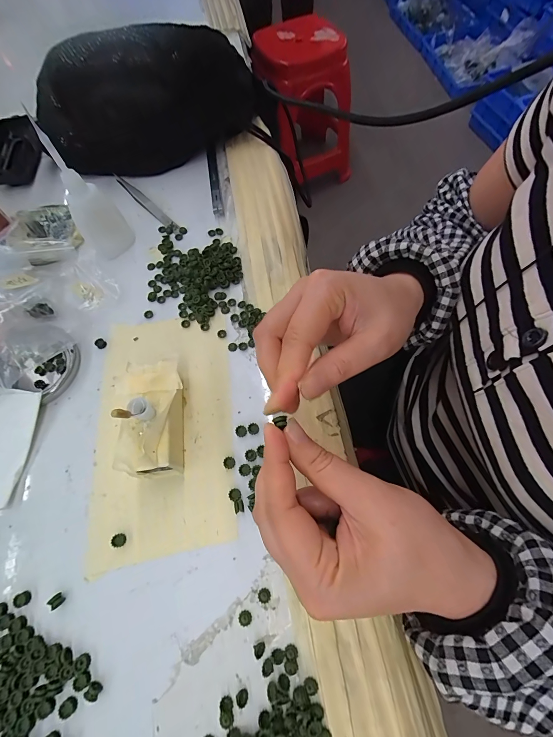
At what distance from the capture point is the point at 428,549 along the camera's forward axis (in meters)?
0.144

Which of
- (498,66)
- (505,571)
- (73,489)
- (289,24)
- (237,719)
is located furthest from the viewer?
(498,66)

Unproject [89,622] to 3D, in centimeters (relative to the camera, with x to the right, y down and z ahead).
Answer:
(-12.2, 16.5, 20.7)

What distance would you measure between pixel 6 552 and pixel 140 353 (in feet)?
0.565

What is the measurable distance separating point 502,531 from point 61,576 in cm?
28.0

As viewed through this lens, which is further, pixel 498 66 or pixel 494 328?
pixel 498 66

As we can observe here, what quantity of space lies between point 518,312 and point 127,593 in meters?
0.306

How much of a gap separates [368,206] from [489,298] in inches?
65.62

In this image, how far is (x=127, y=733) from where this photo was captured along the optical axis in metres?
0.184

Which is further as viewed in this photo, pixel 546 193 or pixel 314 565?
pixel 546 193

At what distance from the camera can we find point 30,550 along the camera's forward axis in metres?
0.228

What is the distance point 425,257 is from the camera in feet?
0.784

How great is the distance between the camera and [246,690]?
0.189 meters

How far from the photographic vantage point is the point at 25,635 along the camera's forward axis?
20.4 cm

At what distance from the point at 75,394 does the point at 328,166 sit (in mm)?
1517

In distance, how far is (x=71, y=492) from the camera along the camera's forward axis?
242mm

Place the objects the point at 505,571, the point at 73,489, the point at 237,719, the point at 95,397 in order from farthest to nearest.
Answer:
the point at 95,397, the point at 73,489, the point at 237,719, the point at 505,571

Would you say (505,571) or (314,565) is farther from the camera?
(505,571)

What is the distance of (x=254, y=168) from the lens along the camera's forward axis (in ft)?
1.223

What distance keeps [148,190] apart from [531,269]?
1.257 ft

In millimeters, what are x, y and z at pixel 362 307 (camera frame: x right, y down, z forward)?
(51, -36, 189)

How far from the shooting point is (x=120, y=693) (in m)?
0.192

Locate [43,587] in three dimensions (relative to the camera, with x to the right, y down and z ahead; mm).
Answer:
(-159, 149, 217)
